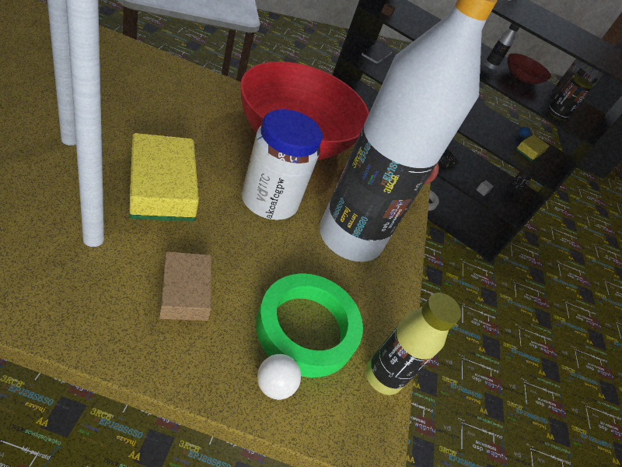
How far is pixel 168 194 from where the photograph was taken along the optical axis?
0.527 metres

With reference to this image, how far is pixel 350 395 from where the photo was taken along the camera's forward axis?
0.470 metres

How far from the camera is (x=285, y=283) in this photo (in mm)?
506

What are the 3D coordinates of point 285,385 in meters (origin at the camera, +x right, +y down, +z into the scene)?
(-0.022, 0.133, 0.421)

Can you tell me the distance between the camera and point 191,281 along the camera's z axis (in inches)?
18.76

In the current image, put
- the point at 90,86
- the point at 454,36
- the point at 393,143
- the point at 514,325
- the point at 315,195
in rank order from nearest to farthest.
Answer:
the point at 90,86, the point at 454,36, the point at 393,143, the point at 315,195, the point at 514,325

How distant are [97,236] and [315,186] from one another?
0.291m

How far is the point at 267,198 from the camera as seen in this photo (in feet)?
1.849

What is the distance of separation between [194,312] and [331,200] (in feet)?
0.698

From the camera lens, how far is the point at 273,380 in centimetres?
42.0

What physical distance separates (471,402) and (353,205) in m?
1.097

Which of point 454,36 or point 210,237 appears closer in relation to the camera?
point 454,36

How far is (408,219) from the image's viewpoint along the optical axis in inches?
26.54

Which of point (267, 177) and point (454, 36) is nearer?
point (454, 36)

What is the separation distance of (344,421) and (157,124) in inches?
17.72

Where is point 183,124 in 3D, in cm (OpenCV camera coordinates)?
(-17.8, -15.1, 66.8)

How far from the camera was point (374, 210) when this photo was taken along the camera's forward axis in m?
0.528
